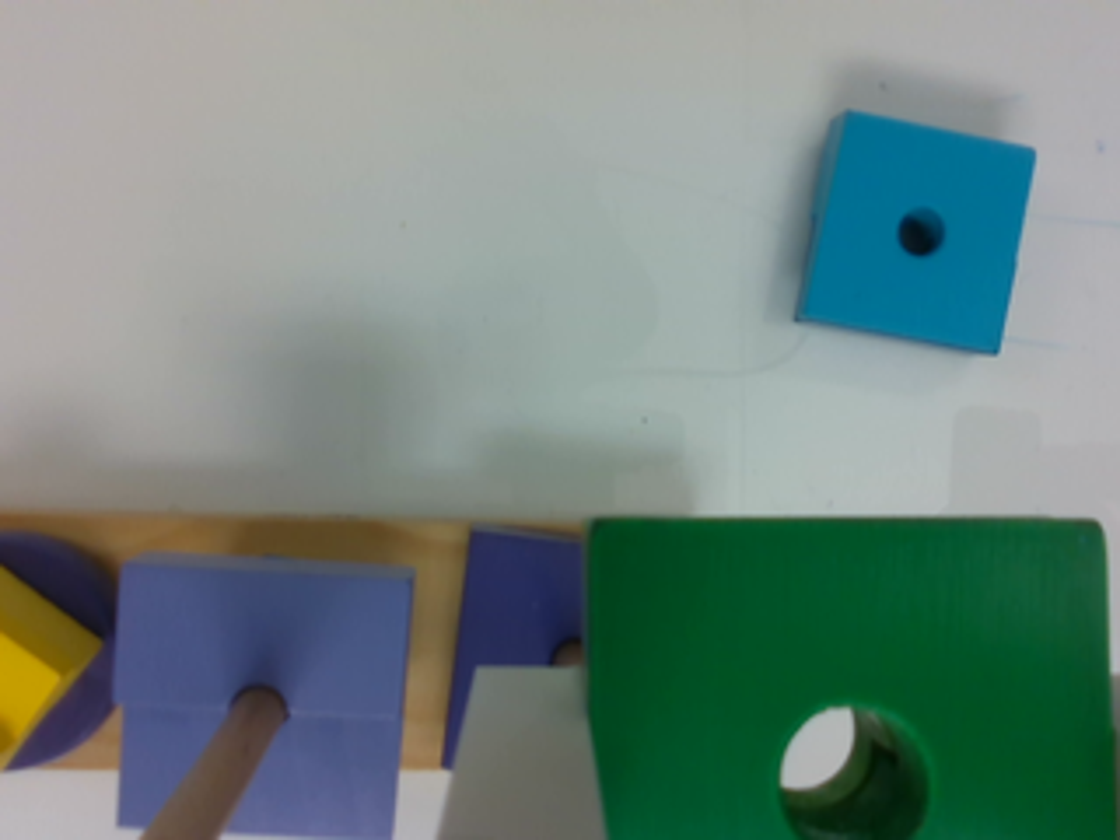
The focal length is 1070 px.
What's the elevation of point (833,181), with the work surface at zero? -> 2.4 centimeters
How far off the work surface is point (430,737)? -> 2.4 centimeters
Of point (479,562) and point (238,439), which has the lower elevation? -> point (238,439)
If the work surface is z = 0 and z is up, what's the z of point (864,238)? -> 2.4 centimeters
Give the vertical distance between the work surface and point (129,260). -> 0.0 centimeters
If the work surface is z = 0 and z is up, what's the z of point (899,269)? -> 2.4 centimeters
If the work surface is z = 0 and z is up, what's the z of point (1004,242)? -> 2.4 centimeters
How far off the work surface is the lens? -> 38.8 centimeters
